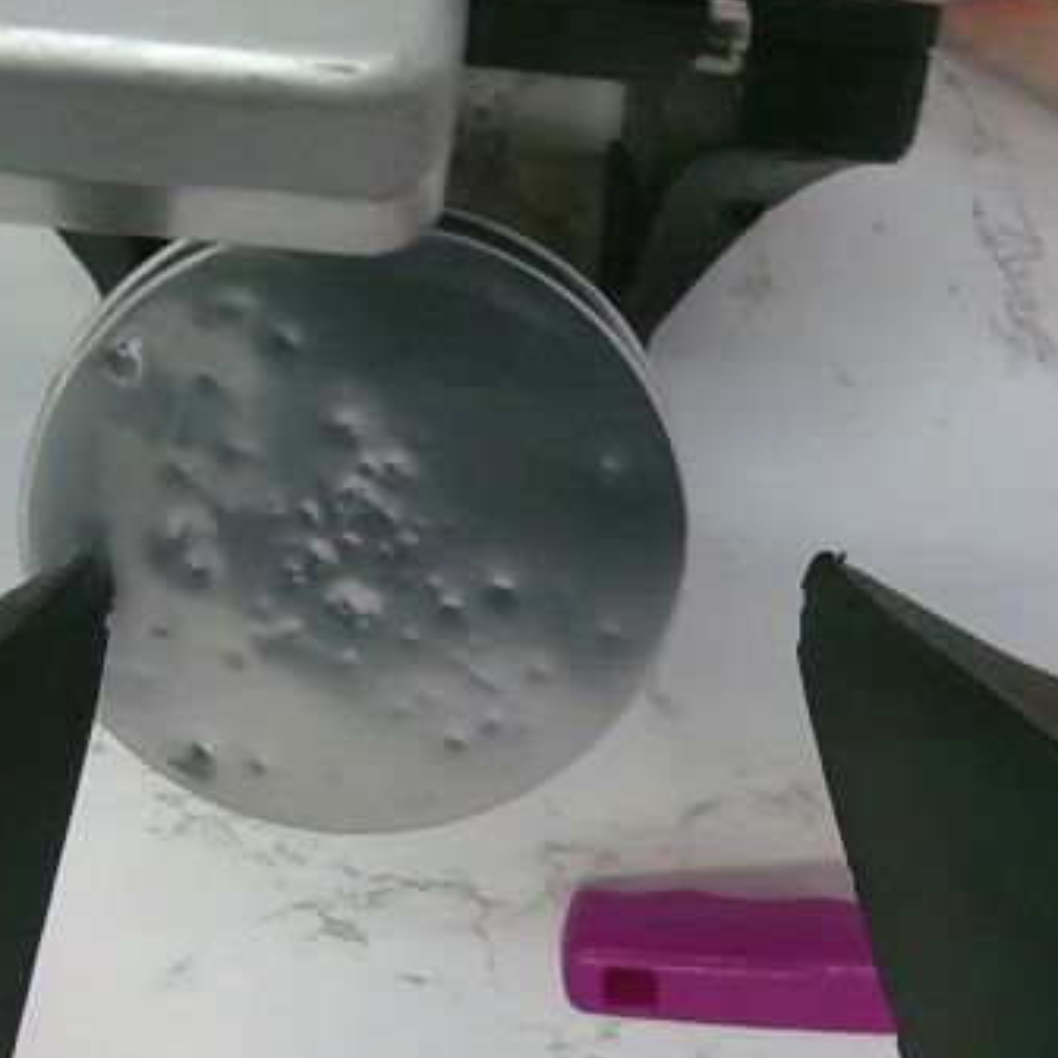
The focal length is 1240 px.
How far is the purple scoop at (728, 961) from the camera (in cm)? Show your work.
Physical size ≈ 2.6 cm
Endpoints: (725, 1022), (733, 899)
Apparent size = √((733 - 725)² + (1022 - 899)²) = 123 px
Depth = focal length × physical size / apparent size = 1240 × 2.6 / 123 = 26.2 cm
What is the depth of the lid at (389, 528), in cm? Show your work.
Physical size ≈ 7.3 cm
Endpoints: (107, 560), (682, 495)
Apparent size = √((682 - 107)² + (560 - 495)²) = 579 px
Depth = focal length × physical size / apparent size = 1240 × 7.3 / 579 = 15.6 cm
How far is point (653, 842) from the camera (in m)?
0.286
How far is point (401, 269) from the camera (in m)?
0.149
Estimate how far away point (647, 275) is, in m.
0.199
